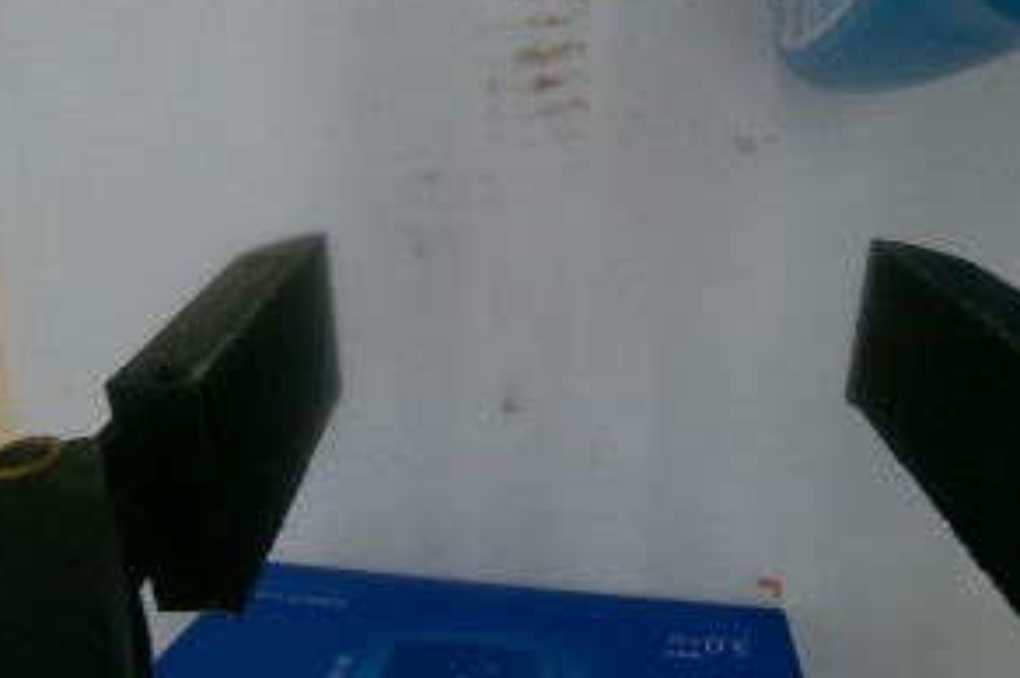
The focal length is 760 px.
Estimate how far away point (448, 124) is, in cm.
30.8
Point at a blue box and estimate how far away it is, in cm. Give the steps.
Pixel: (337, 623)
Opposite edges: (193, 622), (787, 622)
Size in the image = 787 - 193 = 594 px
Real size ≈ 24.6 cm
Distance from the camera = focal length · real size / size in the image = 760 · 24.6 / 594 = 31.5 cm
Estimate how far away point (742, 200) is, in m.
0.29
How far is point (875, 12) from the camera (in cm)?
15.5
